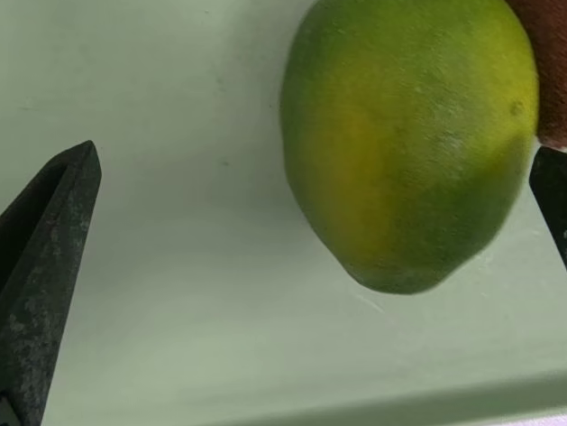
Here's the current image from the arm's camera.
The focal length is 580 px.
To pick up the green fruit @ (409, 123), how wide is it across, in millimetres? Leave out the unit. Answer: 67
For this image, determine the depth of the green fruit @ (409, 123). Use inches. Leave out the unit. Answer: 4.9
